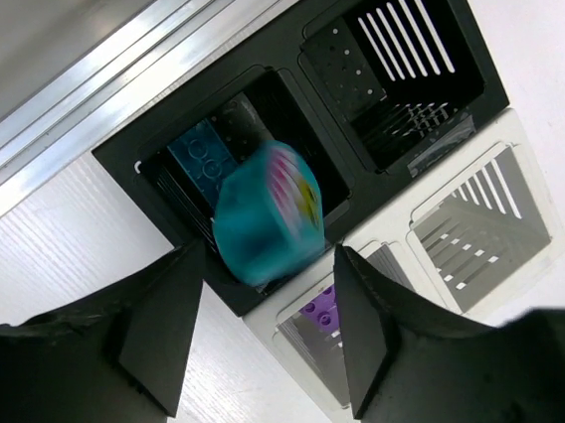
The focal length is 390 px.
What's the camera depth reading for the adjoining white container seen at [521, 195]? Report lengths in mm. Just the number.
234
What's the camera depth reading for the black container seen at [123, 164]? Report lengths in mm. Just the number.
170
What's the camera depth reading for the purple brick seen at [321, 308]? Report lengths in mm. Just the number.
257
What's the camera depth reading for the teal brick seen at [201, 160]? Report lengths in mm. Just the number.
259
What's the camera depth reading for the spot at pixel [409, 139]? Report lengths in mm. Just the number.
213
